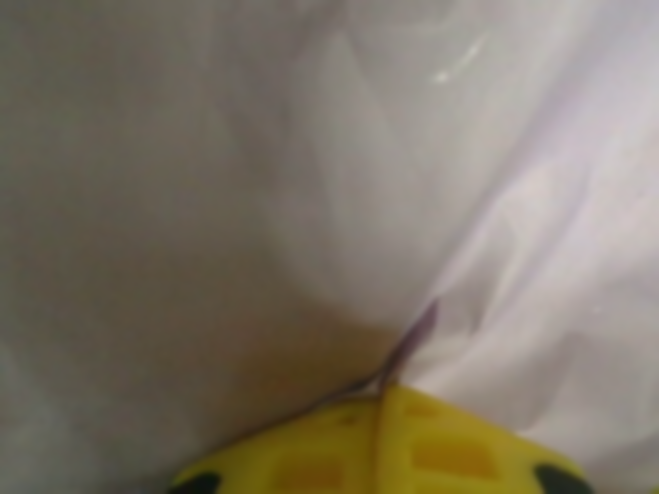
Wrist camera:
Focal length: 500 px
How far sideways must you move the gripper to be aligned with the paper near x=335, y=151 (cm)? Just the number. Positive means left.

+0.6

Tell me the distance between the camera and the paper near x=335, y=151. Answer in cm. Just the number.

6.4

